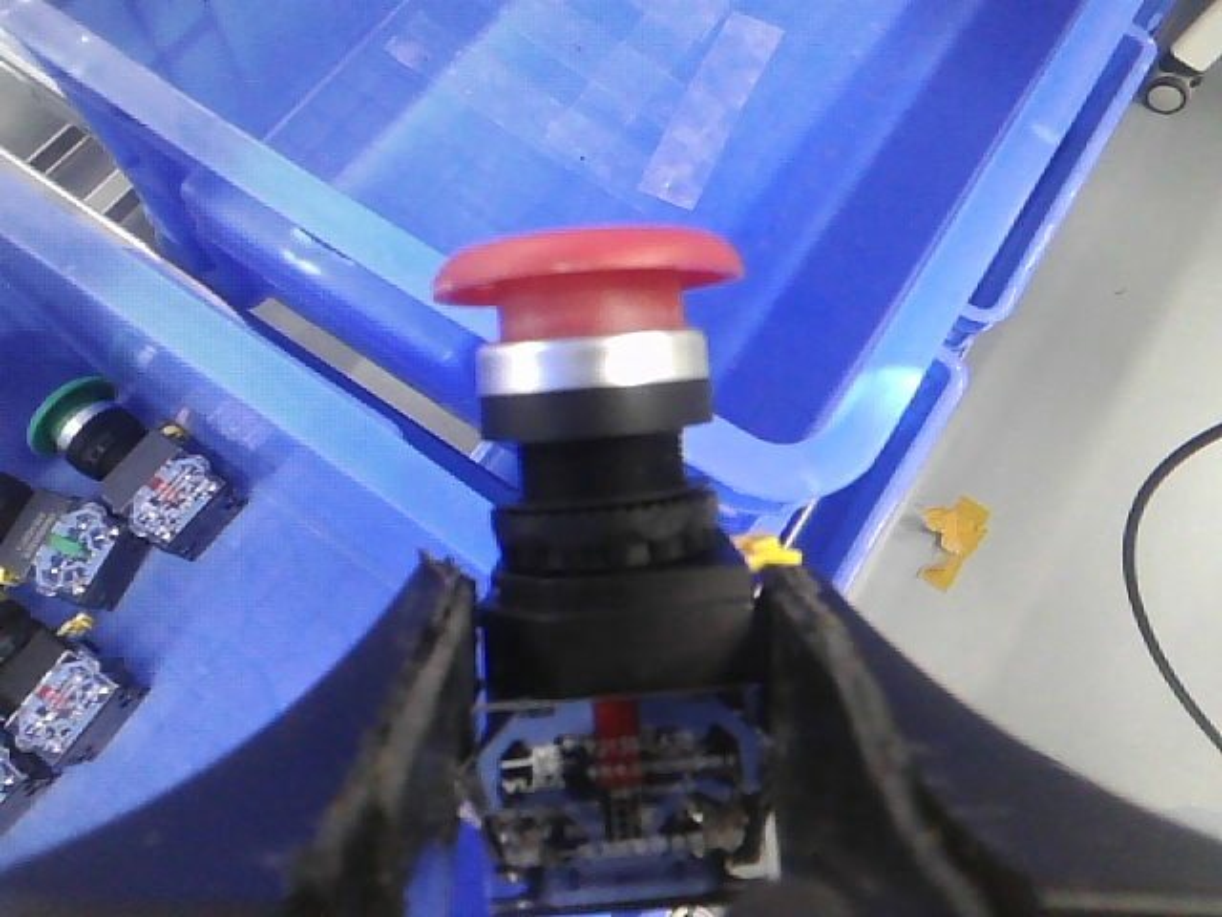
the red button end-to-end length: 4 cm
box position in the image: (802,461)
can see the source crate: yes
